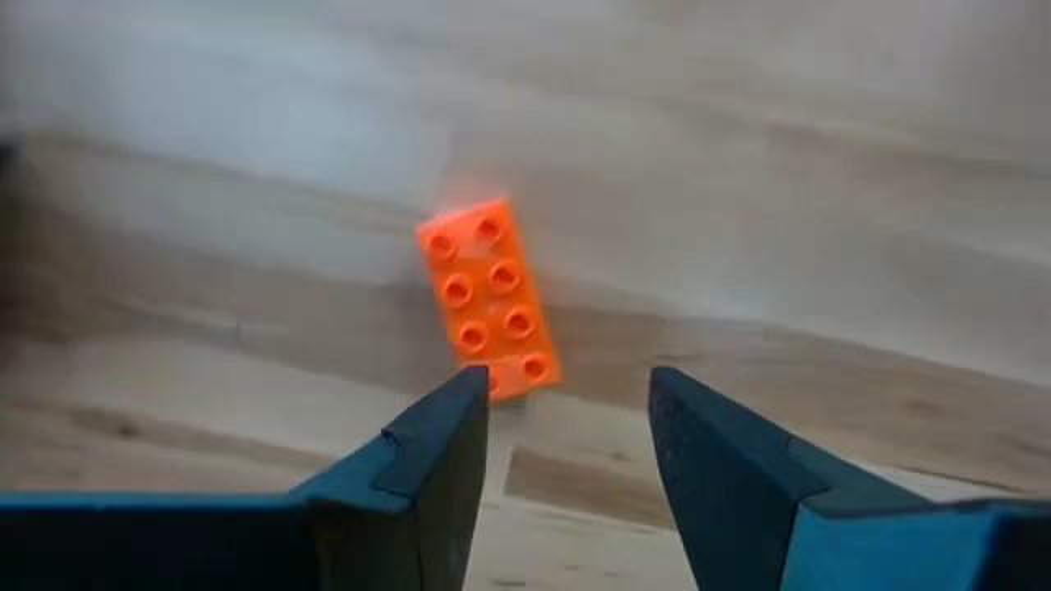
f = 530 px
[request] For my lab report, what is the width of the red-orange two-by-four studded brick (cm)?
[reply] 3.1 centimeters
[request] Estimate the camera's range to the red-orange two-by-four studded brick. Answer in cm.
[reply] 17.3 centimeters
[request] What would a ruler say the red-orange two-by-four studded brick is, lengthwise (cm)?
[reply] 6.3 centimeters
